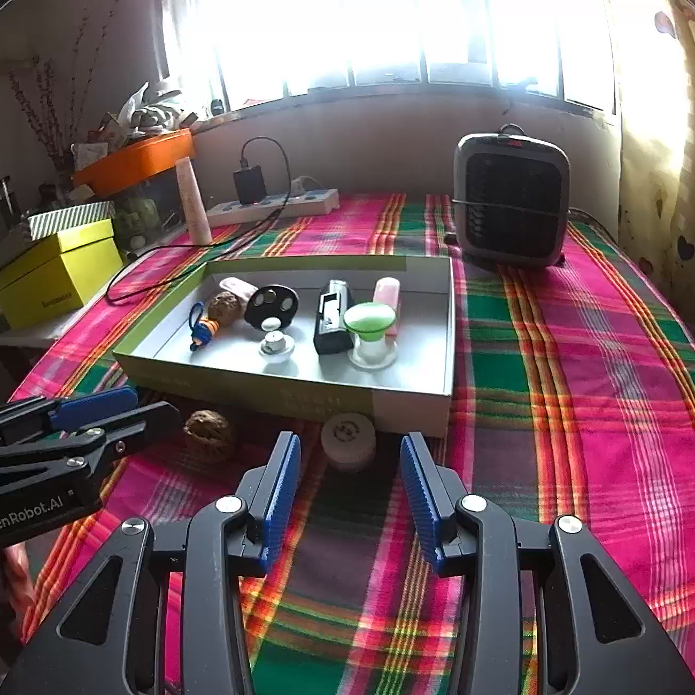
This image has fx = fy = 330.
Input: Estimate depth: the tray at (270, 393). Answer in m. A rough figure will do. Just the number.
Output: 0.18
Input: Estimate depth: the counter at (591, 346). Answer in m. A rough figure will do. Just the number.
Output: 0.20
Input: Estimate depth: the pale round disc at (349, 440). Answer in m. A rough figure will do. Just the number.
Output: 0.16
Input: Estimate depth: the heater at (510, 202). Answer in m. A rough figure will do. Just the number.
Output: 0.26
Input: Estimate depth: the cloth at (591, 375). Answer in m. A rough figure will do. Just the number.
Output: 0.18
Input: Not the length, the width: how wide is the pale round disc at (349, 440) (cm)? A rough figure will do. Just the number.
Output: 3
